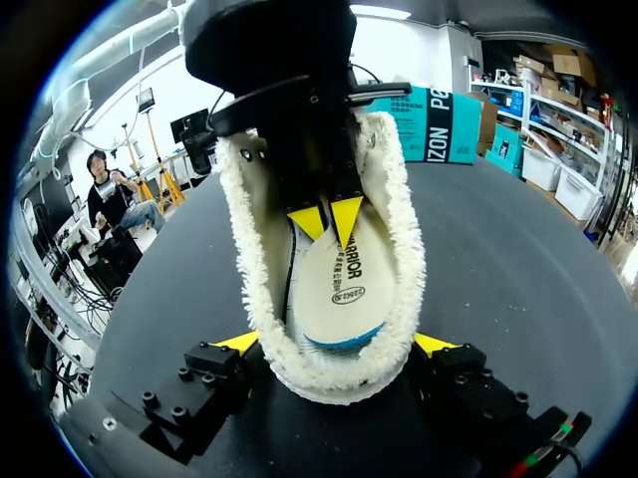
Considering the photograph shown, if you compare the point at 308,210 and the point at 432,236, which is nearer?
the point at 308,210

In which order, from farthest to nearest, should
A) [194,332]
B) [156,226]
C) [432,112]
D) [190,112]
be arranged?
[190,112] > [156,226] > [432,112] > [194,332]

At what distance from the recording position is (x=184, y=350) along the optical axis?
0.106 meters

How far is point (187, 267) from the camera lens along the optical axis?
0.171 m

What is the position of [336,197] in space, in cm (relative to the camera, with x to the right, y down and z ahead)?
(0.2, -3.5, 12.7)

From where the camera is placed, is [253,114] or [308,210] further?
[308,210]

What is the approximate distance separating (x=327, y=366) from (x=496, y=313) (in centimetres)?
12.2

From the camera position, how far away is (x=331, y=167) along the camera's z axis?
121 millimetres

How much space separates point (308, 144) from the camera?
11.2 cm

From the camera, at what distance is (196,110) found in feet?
7.021

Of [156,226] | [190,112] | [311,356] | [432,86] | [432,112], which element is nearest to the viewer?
[311,356]

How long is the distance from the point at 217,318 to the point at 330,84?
6.48 inches

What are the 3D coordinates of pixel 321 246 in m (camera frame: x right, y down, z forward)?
(-0.007, -0.004, 0.129)

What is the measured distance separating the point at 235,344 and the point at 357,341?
2.21 inches

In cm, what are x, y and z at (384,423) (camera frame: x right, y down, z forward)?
(2.5, 8.1, 7.3)

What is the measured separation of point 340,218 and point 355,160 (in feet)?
0.128

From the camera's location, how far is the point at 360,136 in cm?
11.3

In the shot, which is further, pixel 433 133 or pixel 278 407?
pixel 433 133

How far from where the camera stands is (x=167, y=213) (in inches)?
92.30

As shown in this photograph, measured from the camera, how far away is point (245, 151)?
10.9cm

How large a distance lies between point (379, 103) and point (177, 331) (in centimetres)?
38.5

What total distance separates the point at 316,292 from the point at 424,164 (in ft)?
1.118

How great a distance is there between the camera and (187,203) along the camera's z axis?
0.302 m
